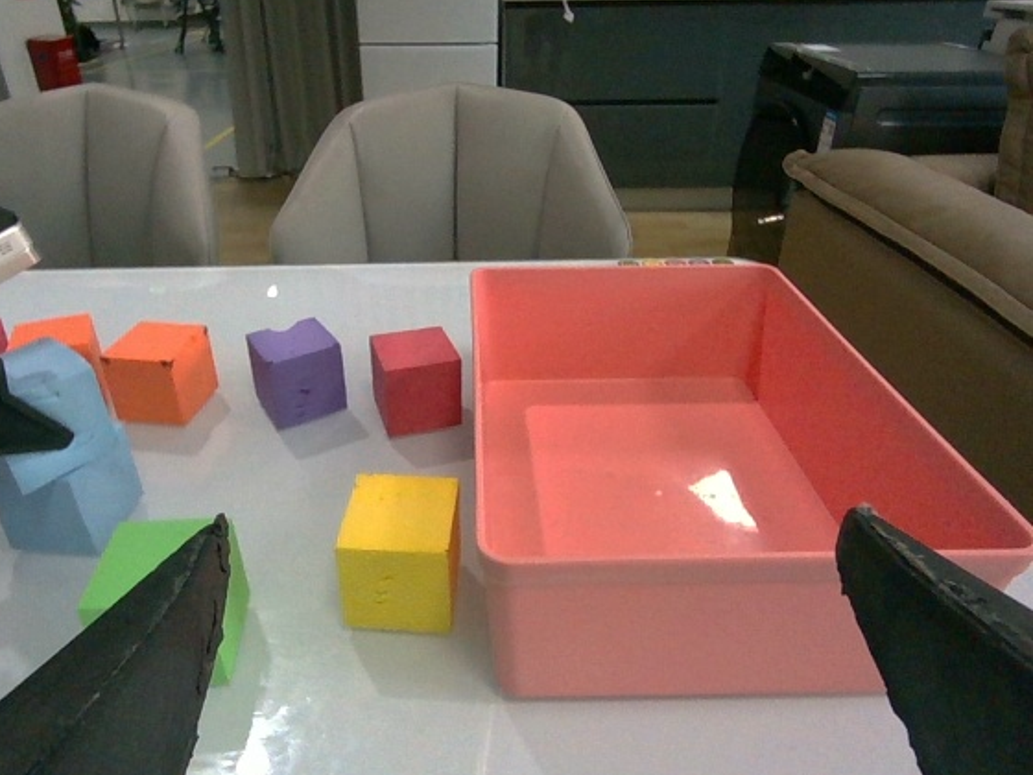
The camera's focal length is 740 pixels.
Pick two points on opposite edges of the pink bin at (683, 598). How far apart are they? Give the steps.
Actual span ≈ 29.1 cm
Edge pixels: (477, 482), (981, 475)
Span in pixels = √((981 - 477)² + (482 - 475)²) = 504 px
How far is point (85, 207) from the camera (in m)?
1.064
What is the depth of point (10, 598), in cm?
43.4
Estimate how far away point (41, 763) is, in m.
0.062
